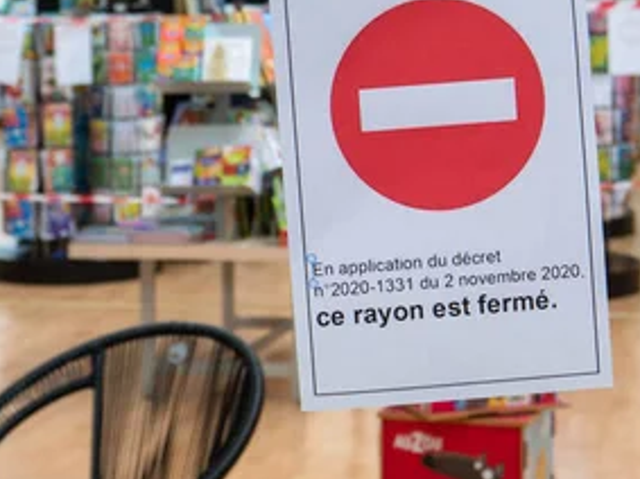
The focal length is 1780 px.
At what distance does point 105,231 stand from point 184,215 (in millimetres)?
380

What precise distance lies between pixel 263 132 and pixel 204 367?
3703 mm

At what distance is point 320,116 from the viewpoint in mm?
1772

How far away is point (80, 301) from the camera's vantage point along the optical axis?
965cm

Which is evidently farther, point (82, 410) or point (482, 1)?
point (82, 410)

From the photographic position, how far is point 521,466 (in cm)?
448

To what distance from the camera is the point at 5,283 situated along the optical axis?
34.2ft

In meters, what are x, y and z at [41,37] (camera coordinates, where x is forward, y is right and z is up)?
(10.13, -1.58, 1.15)

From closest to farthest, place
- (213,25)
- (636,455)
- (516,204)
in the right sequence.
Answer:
(516,204), (636,455), (213,25)

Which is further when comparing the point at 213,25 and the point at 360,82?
the point at 213,25

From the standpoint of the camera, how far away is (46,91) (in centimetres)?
1020

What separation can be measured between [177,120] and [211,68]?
0.99 feet

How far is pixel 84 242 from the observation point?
7118 millimetres

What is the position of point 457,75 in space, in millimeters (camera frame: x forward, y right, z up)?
(1785, 138, 165)

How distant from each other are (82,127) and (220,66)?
3310 mm

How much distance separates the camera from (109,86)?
402 inches

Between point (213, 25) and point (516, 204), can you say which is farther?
point (213, 25)

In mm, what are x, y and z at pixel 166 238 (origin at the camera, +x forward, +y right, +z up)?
(6991, -603, 5)

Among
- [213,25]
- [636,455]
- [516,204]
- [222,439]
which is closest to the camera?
[516,204]

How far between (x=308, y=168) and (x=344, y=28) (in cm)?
14

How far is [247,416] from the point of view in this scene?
339 cm

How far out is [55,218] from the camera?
1028 centimetres

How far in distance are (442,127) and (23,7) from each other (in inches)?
343
